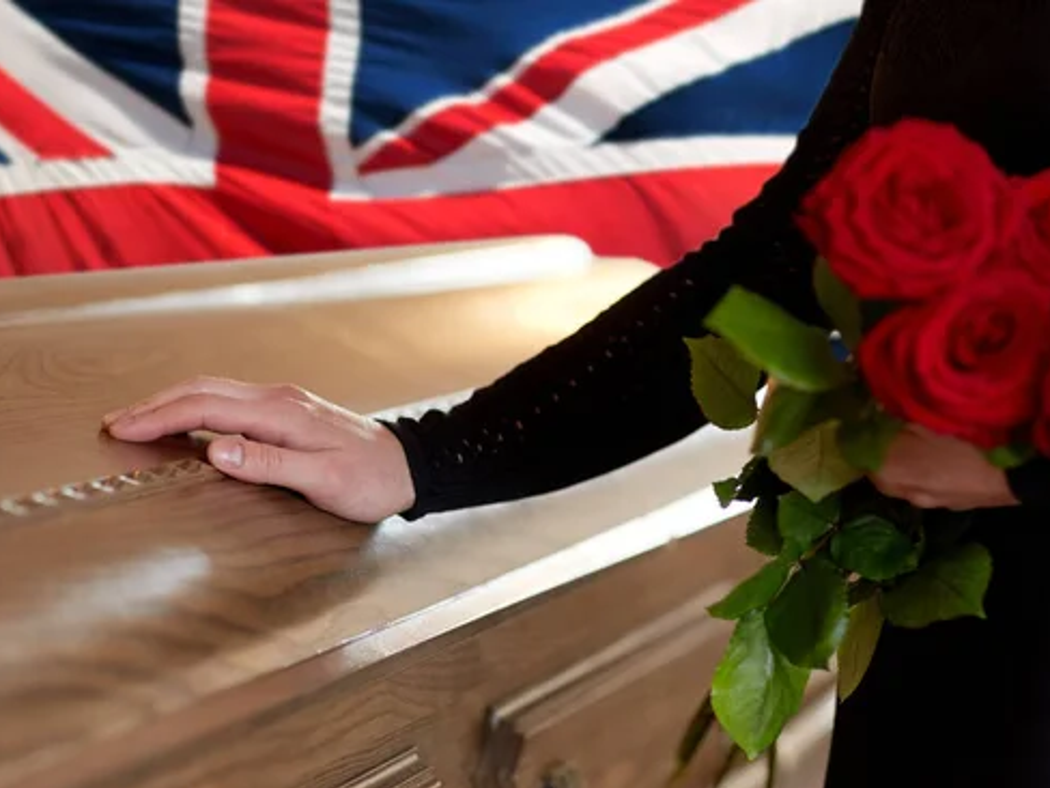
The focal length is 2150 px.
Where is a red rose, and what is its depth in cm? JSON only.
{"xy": [909, 212], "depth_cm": 98.7}
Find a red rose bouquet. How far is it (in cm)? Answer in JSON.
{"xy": [954, 362], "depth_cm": 97.9}
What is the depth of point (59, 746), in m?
1.039
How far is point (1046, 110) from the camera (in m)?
1.165
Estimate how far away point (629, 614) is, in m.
1.416
